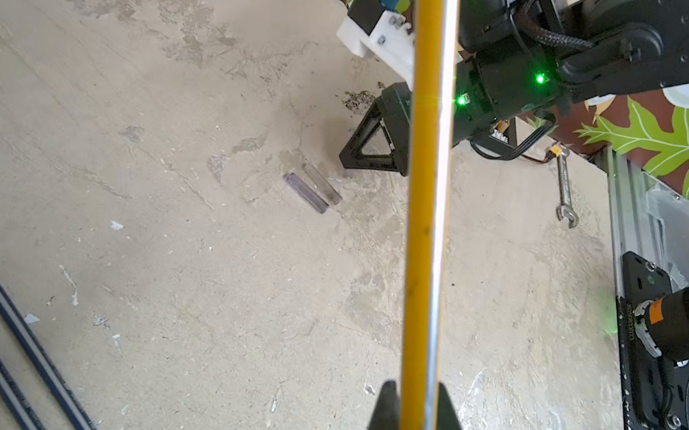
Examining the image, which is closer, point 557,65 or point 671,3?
point 671,3

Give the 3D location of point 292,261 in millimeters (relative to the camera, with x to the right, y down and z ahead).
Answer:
(-41, 37, 341)

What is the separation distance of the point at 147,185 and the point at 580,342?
1.428 feet

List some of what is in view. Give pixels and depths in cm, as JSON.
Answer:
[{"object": "yellow pencil", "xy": [428, 149], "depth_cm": 5.7}]

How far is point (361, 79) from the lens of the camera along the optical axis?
19.06 inches

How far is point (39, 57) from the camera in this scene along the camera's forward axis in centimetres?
38.0

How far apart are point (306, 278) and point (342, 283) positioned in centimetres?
3.1

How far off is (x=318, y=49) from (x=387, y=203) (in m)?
0.223

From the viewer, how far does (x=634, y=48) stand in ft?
0.617

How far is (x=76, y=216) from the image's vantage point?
31.9cm

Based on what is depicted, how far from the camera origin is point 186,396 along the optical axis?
278 mm

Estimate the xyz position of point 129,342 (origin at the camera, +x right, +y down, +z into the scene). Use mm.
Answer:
(-138, 78, 286)

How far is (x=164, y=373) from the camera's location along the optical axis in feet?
0.924

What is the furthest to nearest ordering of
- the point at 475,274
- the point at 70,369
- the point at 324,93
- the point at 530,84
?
the point at 324,93 > the point at 475,274 > the point at 70,369 > the point at 530,84

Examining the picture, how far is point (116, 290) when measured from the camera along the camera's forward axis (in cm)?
30.0

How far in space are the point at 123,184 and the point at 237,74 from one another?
163mm

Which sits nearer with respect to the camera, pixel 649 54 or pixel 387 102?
pixel 649 54

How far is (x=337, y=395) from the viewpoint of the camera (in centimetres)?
29.7
